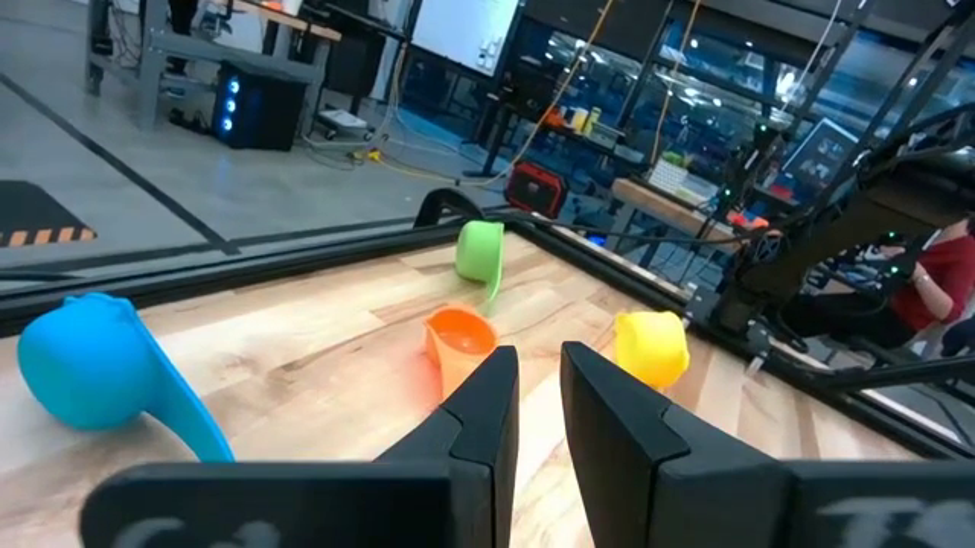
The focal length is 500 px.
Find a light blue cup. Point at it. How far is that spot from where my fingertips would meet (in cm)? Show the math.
Where the fingertips would meet: at (538, 365), depth ≈ 11.0 cm
Light blue cup: at (102, 378), depth ≈ 22.6 cm
Forward = object depth − fingertip depth = 22.6 − 11.0 = 11.6 cm
Right of the fingertips ≈ -19.1 cm
Down from the fingertips ≈ 2.7 cm
Distance = √(forward² + right² + down²) = √(11.6² + (-19.1)² + 2.7²) = 22.5 cm
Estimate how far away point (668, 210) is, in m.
1.860
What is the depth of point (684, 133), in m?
4.013
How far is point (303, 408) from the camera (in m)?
0.312
